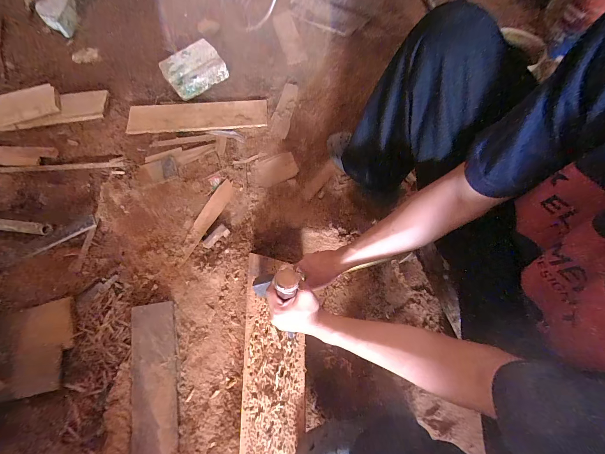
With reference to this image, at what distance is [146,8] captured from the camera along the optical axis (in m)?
1.139

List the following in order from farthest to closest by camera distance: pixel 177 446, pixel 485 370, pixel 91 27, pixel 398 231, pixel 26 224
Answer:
1. pixel 91 27
2. pixel 26 224
3. pixel 177 446
4. pixel 398 231
5. pixel 485 370

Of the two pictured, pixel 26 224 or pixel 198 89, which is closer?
pixel 26 224

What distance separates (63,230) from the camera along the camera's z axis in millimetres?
671

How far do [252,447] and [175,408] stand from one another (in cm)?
17.6

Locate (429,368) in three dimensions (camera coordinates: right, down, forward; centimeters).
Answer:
(15.3, 17.1, 32.5)

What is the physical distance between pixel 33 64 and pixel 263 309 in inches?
44.64

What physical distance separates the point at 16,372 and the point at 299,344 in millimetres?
584

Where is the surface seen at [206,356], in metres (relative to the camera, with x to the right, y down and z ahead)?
(-0.203, 0.276, 0.573)

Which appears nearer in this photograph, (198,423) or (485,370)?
(485,370)

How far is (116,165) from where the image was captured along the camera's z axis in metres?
0.774

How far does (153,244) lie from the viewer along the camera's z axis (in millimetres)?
692

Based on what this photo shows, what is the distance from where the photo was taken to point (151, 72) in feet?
3.186

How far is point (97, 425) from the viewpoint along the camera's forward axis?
524mm

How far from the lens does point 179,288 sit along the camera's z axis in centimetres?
63.9

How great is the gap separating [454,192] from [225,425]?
58.4 centimetres

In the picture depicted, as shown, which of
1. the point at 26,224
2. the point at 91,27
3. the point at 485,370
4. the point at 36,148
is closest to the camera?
the point at 485,370

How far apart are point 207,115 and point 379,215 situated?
0.595 meters

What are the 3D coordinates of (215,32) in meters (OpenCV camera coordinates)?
(-0.302, -0.672, 0.932)

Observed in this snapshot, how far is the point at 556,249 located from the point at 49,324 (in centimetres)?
90.5

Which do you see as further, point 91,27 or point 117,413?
point 91,27

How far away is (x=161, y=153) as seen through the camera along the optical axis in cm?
78.2

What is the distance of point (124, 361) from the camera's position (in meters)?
0.564
